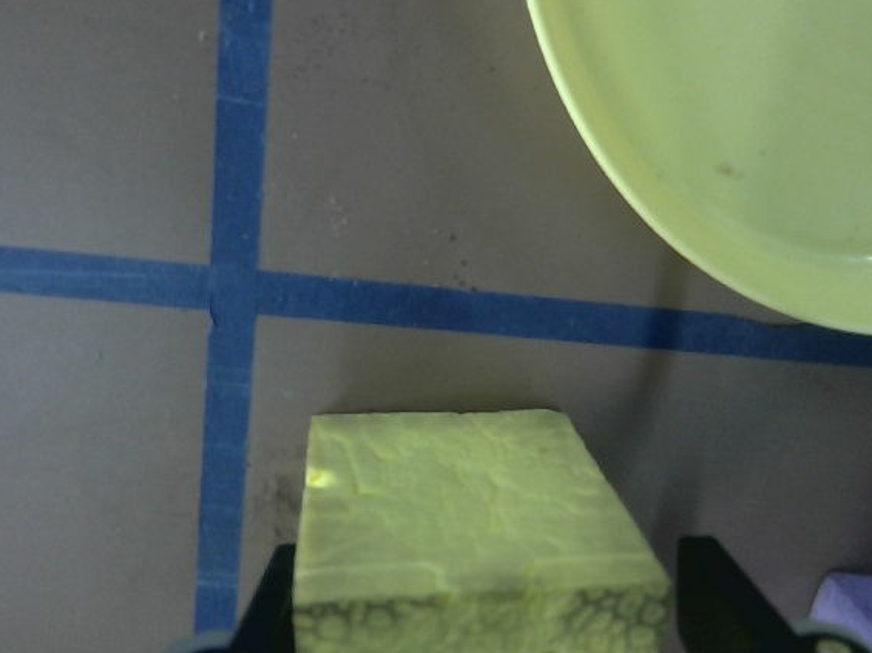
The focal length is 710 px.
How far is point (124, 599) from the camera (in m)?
0.17
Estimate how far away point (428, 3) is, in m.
0.14
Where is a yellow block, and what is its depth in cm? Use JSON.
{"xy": [465, 533], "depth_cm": 12.1}
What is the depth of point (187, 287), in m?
0.15
